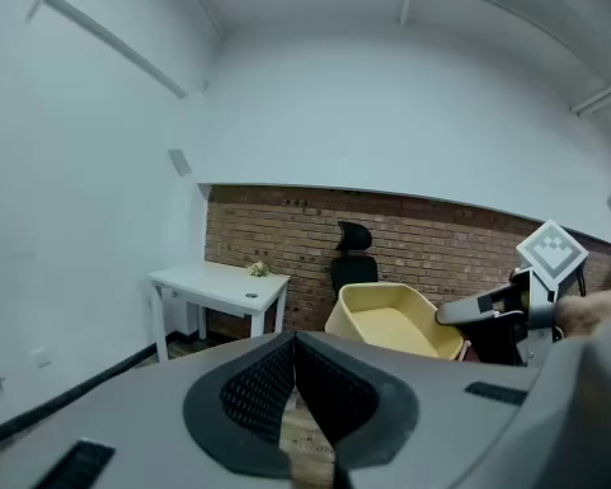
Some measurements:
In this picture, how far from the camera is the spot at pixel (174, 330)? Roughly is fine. 141 cm
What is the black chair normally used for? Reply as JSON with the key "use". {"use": "sitting"}
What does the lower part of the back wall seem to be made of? It seems to be made of brick.
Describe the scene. A wide-angle view shows a room with tall white walls and a brick section along the back. A white table with a small bunch of flowers stands on the left, with a black chair and a pale yellow bin near the middle. Dark gripper fingers are in the foreground, and another device with a patterned square marker is on the right.
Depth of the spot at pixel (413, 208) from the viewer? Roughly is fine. 130 cm
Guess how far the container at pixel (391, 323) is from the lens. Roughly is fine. 24 cm
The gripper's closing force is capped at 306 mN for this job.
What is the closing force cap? The closing force is capped at 306 mN.
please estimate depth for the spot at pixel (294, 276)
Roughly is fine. 146 cm
